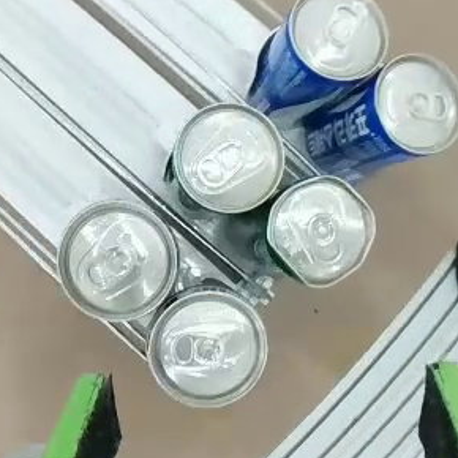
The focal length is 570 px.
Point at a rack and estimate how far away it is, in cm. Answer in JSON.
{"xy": [43, 46], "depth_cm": 39.1}
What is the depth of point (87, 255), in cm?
25.1
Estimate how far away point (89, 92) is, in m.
0.39
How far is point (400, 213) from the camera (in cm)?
40.8
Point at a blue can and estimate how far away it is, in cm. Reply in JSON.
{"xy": [408, 114], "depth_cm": 26.6}
